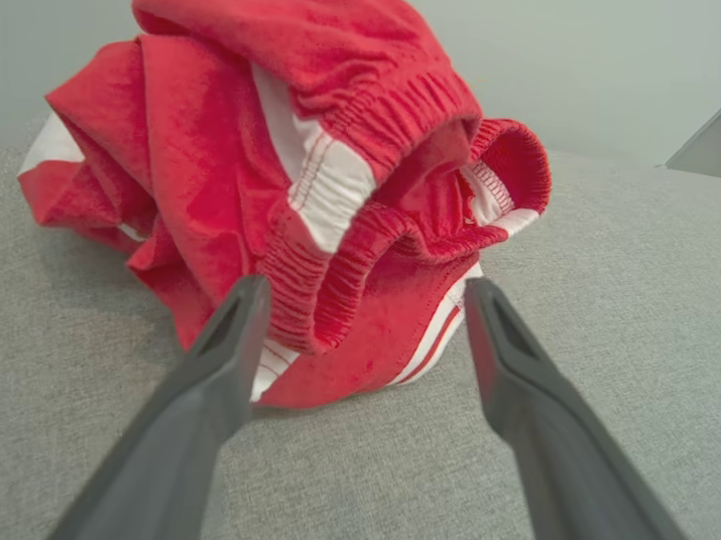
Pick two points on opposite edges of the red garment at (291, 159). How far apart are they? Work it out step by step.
Actual size ≈ 11.9 cm
Endpoints: (174, 319), (406, 5)
Size in pixels = √((406 − 174)² + (319 − 5)²) = 390 px
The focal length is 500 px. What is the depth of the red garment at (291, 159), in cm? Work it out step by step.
Depth = focal length × actual size / size in pixels = 500 × 11.9 / 390 = 15.3 cm
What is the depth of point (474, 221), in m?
0.163
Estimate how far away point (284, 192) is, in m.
0.140
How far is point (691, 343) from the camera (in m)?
0.354
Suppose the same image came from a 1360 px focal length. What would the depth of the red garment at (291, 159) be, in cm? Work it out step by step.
Depth = focal length × actual size / size in pixels = 1360 × 11.9 / 390 = 41.5 cm
